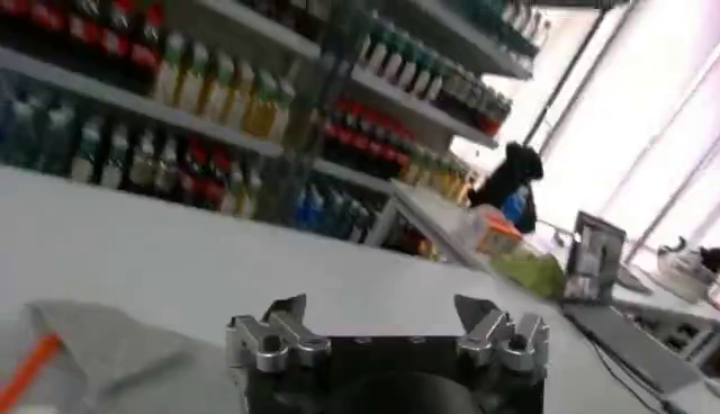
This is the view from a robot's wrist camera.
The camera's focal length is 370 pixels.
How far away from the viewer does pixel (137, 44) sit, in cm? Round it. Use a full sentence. Seen from the camera, pixel (137, 44) lies at a depth of 103 centimetres.
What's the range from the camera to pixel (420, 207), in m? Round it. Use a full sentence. In this image, the depth of pixel (420, 207) is roughly 1.23 metres.
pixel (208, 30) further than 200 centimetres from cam no
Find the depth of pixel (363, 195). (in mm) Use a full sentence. From the lens, pixel (363, 195) is about 1720 millimetres away.
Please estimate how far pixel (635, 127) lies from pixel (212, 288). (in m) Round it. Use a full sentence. In the real scene, pixel (635, 127) and pixel (212, 288) are separated by 3.24 metres, point to point.
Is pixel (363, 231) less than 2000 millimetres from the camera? yes
